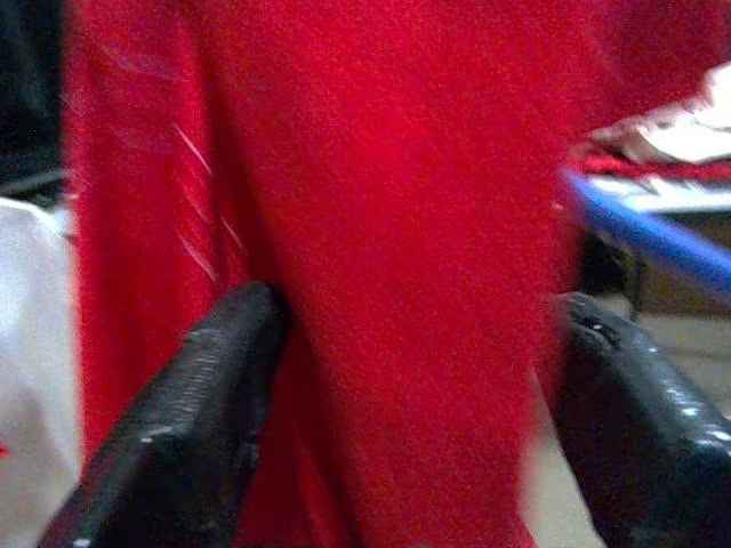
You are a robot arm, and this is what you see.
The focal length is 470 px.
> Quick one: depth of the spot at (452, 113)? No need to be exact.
7 cm.
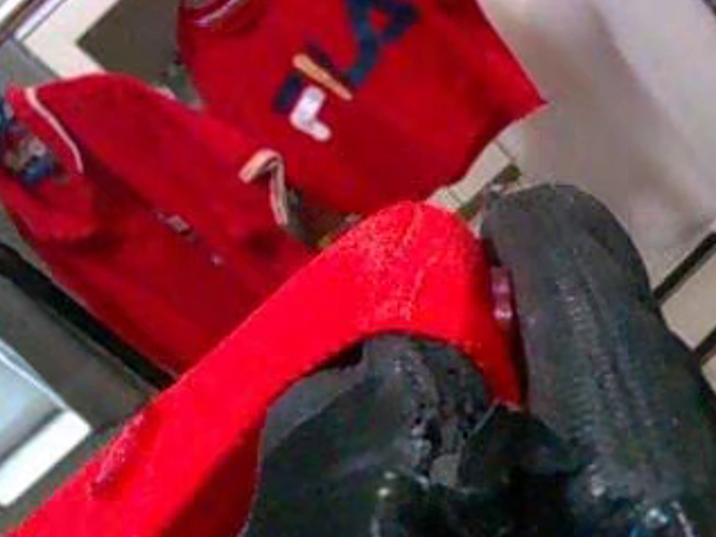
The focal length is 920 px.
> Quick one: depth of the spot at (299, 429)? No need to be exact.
7 cm.
